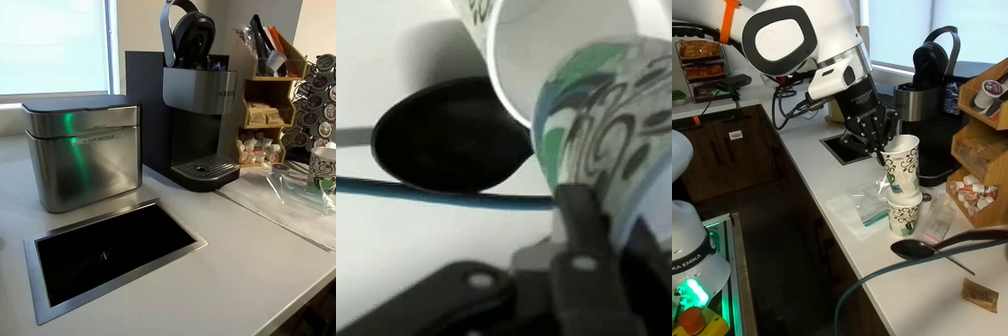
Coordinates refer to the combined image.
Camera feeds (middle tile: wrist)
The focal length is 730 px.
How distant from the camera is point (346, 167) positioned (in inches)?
15.43

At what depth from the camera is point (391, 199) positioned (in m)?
0.411

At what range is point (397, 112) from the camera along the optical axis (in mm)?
348

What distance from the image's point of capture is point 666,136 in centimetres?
15.2

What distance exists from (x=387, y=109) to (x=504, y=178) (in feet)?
0.239

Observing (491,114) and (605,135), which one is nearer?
(605,135)

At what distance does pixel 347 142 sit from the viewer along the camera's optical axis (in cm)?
38.5

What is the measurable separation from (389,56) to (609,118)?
21.3cm

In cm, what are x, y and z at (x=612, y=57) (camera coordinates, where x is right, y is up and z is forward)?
(3.1, 3.2, 21.4)

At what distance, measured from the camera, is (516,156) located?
0.394 metres

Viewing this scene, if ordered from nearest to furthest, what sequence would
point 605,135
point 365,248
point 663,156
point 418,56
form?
1. point 663,156
2. point 605,135
3. point 418,56
4. point 365,248

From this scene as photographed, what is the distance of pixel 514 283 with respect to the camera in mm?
126

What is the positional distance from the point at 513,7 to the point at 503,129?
64 mm

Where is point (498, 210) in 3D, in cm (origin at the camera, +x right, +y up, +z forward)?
(-0.4, -2.5, 44.0)

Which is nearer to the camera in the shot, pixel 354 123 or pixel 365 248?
pixel 354 123

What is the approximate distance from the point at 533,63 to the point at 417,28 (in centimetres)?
8.4

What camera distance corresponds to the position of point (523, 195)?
0.402m
